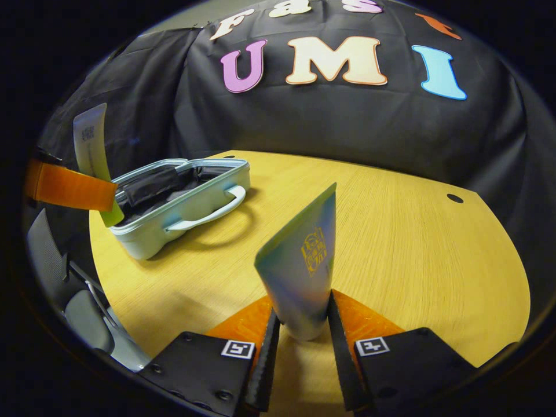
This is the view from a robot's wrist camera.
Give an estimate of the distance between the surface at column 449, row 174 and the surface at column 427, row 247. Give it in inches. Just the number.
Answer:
19.2
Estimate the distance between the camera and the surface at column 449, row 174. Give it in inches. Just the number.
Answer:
17.6
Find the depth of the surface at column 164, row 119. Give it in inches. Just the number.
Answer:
31.6
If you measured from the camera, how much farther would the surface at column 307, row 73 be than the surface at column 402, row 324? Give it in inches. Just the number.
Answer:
15.1
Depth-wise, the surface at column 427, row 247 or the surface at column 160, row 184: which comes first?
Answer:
surface at column 427, row 247
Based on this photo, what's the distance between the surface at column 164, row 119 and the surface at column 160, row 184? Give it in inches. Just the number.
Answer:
29.5
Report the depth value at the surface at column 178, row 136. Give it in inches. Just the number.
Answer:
37.1
